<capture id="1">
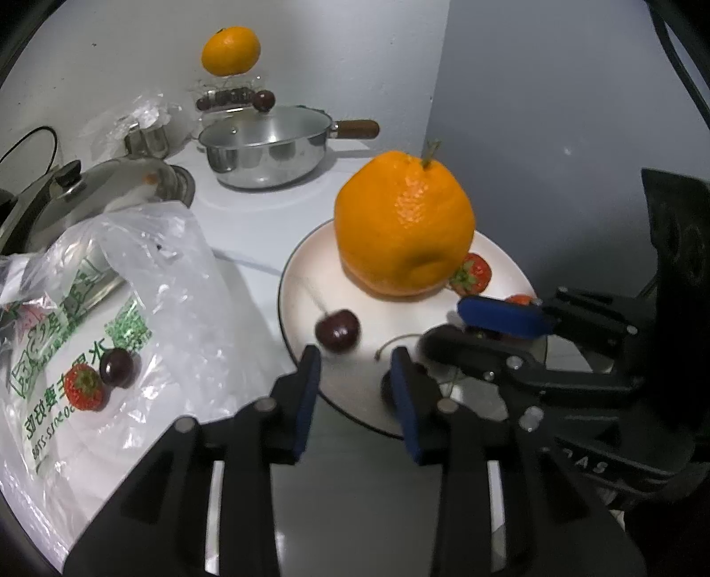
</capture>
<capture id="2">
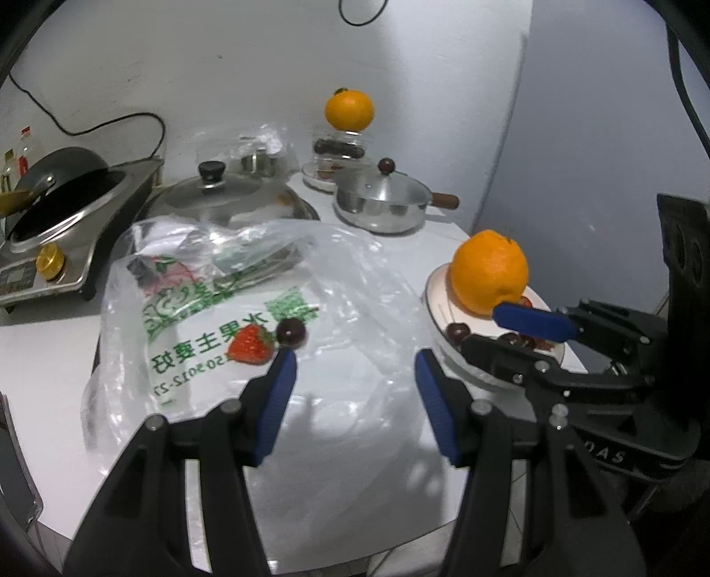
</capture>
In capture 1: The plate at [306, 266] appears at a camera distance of 19 cm.
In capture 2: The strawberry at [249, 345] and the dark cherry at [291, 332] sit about 4 cm from each other.
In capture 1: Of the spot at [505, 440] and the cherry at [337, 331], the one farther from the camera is the cherry at [337, 331].
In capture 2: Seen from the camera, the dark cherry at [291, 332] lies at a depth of 23 cm.
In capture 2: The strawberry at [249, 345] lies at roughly 20 cm from the camera.
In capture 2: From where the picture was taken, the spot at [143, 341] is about 15 cm away.
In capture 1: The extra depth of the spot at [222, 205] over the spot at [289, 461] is 20 cm.
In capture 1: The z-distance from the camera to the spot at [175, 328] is 10 cm.
